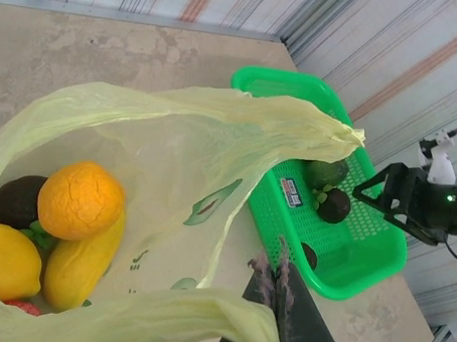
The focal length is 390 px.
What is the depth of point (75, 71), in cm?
53.3
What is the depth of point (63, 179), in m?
0.34
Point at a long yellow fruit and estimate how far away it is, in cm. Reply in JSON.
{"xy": [84, 262], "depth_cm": 37.5}
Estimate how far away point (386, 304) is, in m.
0.71
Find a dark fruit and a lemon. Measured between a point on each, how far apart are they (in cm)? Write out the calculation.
Dark fruit: at (15, 199), depth ~ 36.5 cm
Lemon: at (3, 261), depth ~ 32.8 cm
Offset in the image plane ~ 4.9 cm
Depth offset = 36.5 - 32.8 = 3.7 cm
Total distance = sqrt(offset in the image plane**2 + depth offset**2) = sqrt(4.9**2 + 3.7**2) = 6.1 cm
